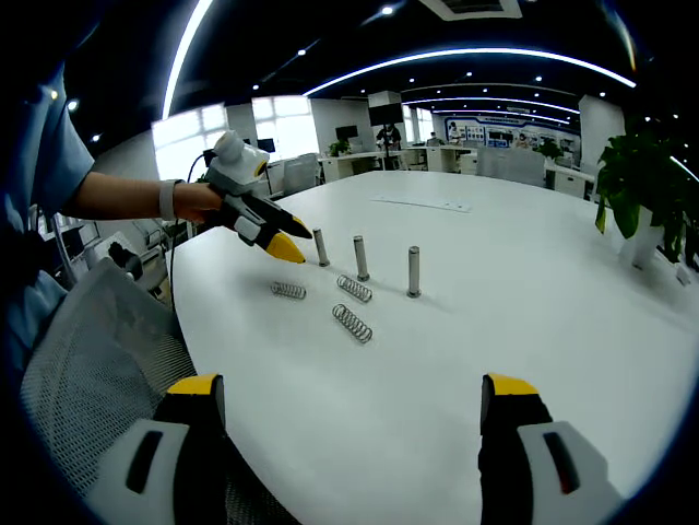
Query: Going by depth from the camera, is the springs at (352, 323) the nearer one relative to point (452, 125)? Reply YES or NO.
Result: YES
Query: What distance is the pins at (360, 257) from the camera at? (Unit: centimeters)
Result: 29.1 centimeters
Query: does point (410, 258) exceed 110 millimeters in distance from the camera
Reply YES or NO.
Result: YES
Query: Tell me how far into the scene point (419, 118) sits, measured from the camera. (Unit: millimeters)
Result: 5779 millimeters
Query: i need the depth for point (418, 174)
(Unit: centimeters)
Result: 100.3 centimeters
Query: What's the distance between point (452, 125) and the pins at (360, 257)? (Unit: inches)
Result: 306.0 inches
